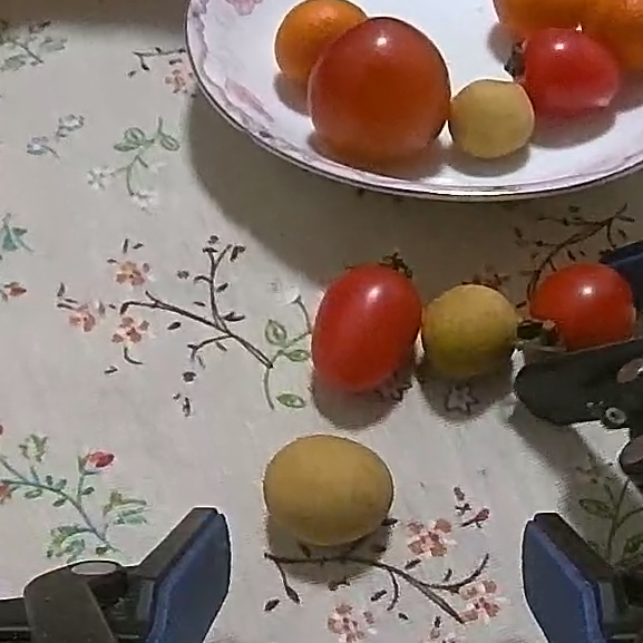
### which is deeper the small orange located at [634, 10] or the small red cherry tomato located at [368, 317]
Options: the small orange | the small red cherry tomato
the small orange

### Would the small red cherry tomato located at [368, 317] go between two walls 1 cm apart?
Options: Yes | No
No

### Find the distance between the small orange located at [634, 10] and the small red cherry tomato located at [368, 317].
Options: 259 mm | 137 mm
137 mm

